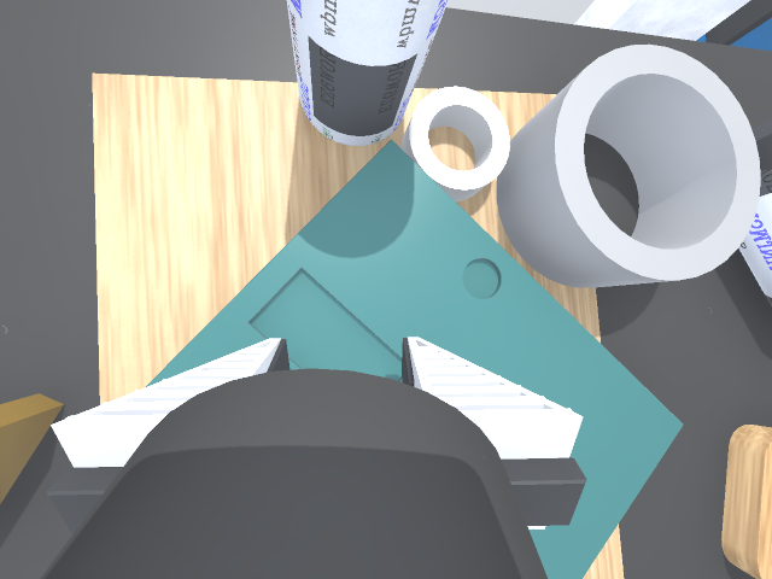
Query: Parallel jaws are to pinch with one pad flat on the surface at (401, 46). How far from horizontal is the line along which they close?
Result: ~0°
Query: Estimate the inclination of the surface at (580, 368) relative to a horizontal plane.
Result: ~0°
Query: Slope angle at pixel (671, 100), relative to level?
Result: ~90°
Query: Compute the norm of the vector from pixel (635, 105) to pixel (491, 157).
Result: ~3.0 inches
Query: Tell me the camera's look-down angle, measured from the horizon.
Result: ~80°
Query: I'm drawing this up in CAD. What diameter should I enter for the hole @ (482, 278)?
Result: ~0.7 inches
